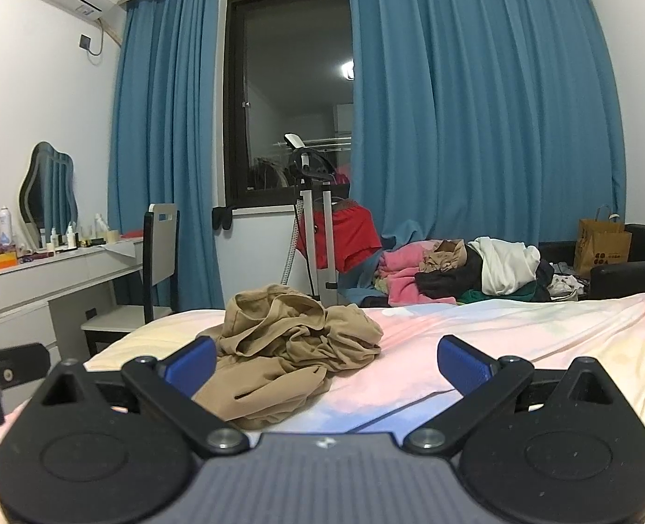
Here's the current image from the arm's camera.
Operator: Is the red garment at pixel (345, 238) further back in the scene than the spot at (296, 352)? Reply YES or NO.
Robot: YES
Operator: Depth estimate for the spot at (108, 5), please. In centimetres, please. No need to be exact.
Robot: About 129 centimetres
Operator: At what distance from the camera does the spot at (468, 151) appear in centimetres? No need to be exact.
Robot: About 156 centimetres
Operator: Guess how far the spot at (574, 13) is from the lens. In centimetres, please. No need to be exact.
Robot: About 124 centimetres
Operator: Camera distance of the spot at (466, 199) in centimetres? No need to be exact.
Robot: About 160 centimetres
